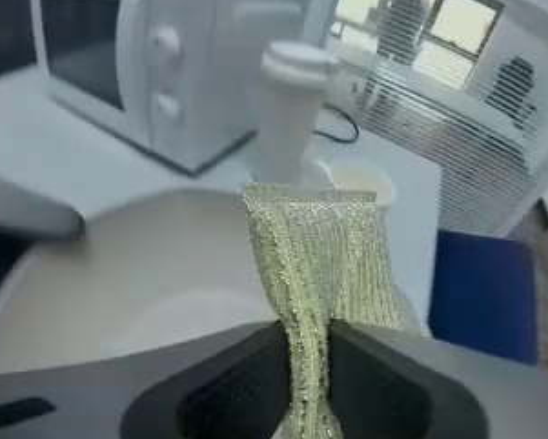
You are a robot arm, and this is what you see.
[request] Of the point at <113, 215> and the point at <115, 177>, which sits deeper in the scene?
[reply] the point at <115, 177>
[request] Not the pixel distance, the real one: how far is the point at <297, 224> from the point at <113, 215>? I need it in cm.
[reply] about 18.2 cm
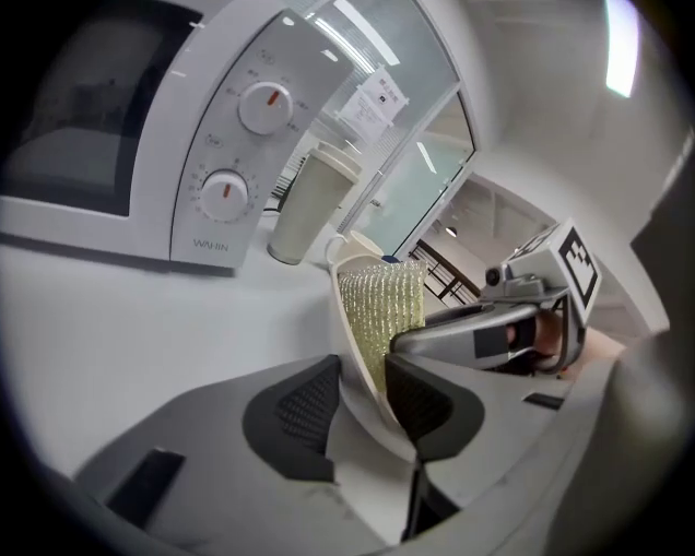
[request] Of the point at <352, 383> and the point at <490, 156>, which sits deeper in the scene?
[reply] the point at <490, 156>
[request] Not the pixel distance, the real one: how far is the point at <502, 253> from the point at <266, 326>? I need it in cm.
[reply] about 503.4 cm
